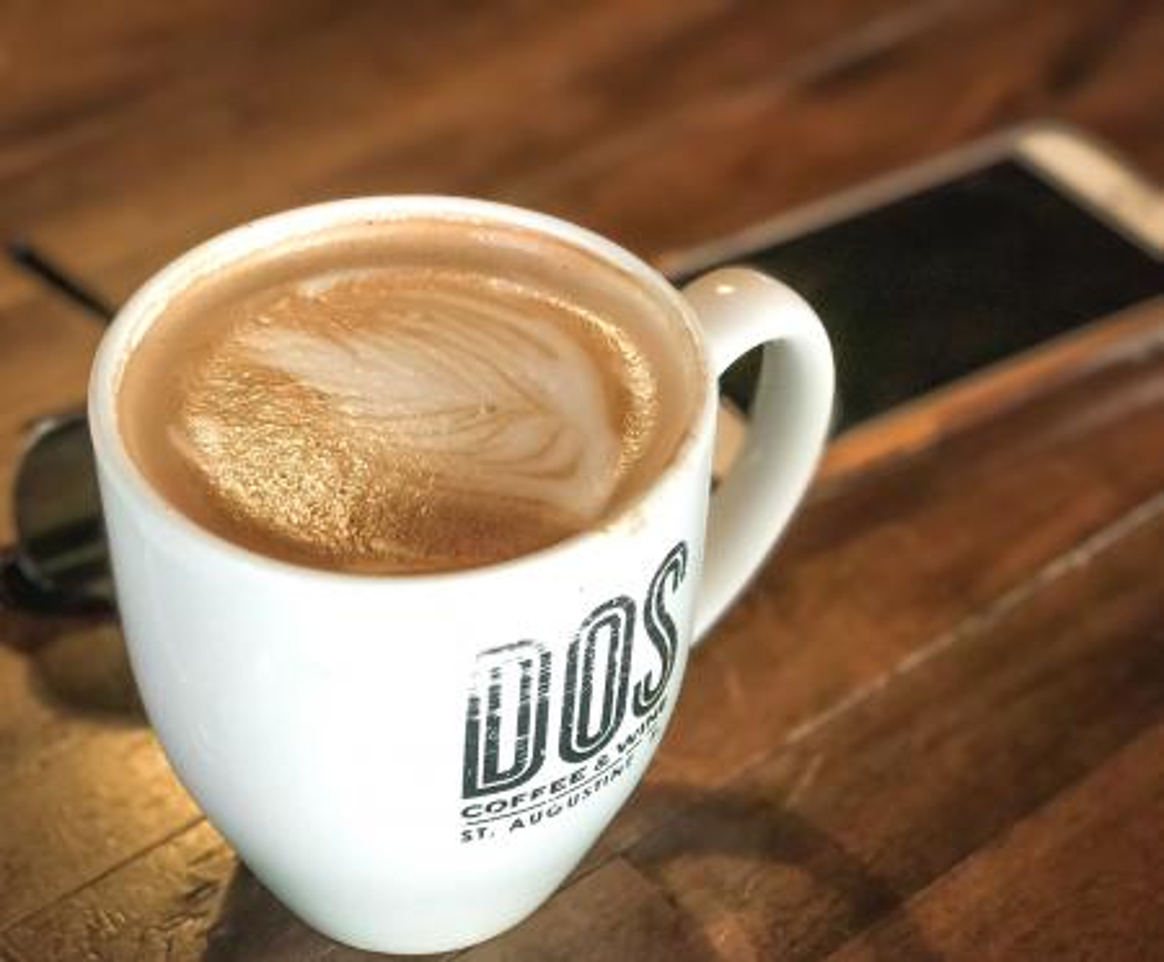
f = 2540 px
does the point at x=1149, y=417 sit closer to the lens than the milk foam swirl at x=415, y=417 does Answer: No
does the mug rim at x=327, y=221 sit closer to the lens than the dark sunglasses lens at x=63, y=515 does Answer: Yes
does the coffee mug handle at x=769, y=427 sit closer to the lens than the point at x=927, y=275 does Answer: Yes
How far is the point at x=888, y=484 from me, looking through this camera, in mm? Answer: 477 millimeters
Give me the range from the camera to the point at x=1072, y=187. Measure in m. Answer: 0.530 meters
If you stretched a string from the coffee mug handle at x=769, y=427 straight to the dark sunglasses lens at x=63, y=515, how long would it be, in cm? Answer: 13.2 centimeters
